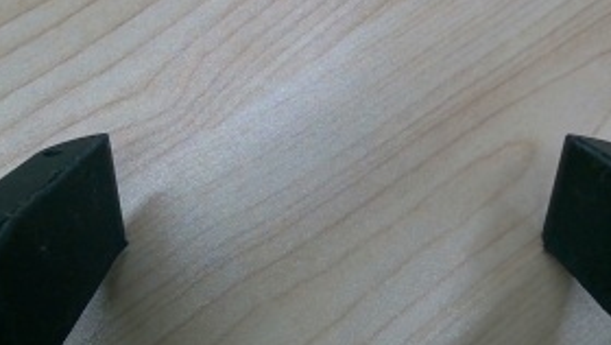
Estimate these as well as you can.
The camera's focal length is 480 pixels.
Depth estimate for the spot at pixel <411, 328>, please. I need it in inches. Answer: 3.6 inches
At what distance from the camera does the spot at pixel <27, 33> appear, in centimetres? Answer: 11.7 centimetres
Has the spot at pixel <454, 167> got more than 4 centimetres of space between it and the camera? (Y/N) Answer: Y
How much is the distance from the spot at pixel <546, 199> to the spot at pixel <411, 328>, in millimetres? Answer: 41 millimetres
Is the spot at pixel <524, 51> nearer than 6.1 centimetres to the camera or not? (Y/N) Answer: N
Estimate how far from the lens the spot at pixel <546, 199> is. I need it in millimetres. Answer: 102 millimetres
